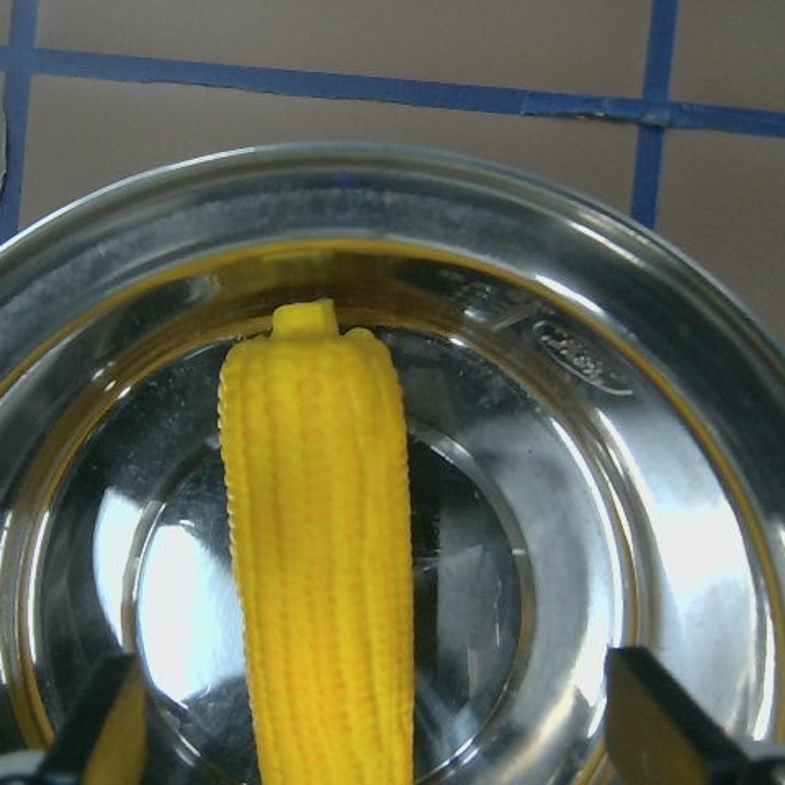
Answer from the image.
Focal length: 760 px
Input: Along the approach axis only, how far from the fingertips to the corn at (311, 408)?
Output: 3.4 centimetres
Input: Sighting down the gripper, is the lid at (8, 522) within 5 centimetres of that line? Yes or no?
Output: No
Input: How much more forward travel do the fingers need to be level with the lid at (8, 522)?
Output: 5.0 centimetres
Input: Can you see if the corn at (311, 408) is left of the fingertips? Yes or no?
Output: Yes
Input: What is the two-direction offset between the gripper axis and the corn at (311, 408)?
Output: 1.2 centimetres left / 5.1 centimetres up
